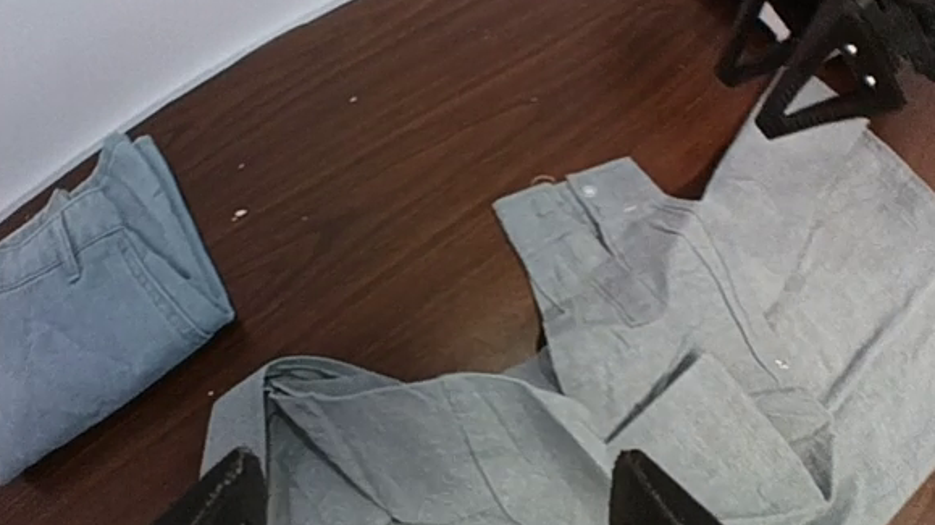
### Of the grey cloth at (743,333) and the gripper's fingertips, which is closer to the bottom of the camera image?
The gripper's fingertips.

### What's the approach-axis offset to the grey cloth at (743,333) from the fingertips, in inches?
Roughly 6.9 inches.

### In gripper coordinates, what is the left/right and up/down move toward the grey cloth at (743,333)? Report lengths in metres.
0.193 metres right, then 0.111 metres down.

